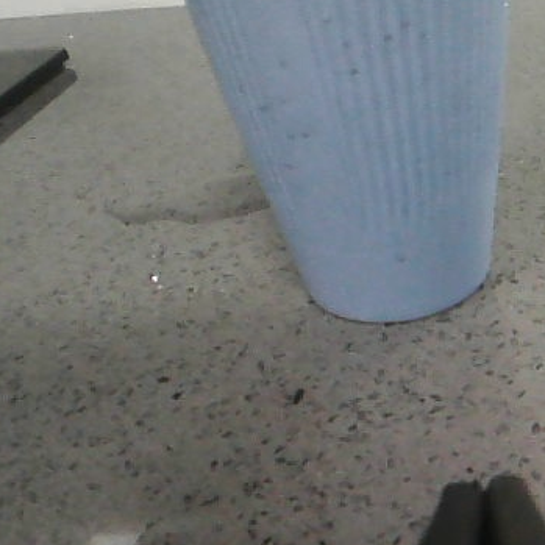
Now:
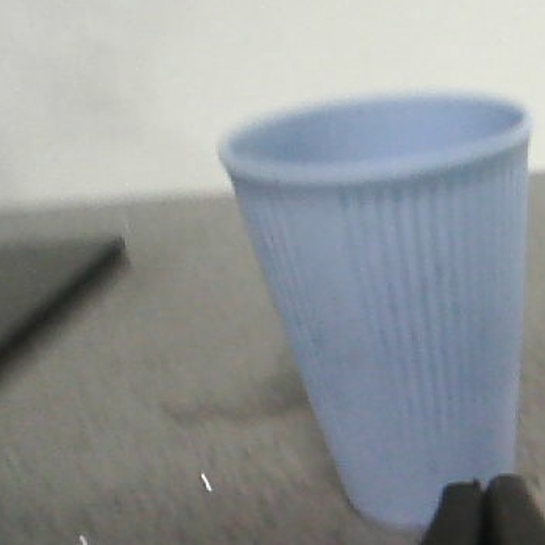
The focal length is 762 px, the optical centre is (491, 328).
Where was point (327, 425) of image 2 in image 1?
[279, 207]
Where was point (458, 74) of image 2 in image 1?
out of view
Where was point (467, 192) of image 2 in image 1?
out of view
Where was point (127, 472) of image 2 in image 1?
[69, 271]
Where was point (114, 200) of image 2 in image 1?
[58, 11]
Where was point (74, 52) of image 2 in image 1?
out of view
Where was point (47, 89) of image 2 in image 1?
out of view
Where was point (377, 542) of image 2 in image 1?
[340, 337]
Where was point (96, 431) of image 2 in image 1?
[36, 233]
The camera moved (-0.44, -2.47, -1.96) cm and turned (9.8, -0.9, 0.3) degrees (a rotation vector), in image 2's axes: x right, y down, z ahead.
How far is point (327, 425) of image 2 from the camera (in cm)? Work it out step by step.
Match in image 1: (279, 207)
Lens distortion: small
With the camera's turn undone = (279, 207) rotated by (-9.8, 0.9, -0.3) degrees = (294, 340)
Shift in y = 340 - 425 = -85 px
Pixels from centre = 340 - 328 = 12 px
Depth = (focal length × move down - pixels from centre × move ahead) / shift = (762 × (-2.47) - 12 × (-1.96)) / (-85) = (-1882.14 - (-23.52)) / (-85) = -1858.62 / (-85) = 21.9 cm
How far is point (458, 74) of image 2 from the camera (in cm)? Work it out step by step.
Match in image 1: out of view, so can't triangulate
Depth by eye ≈ 52.0 cm
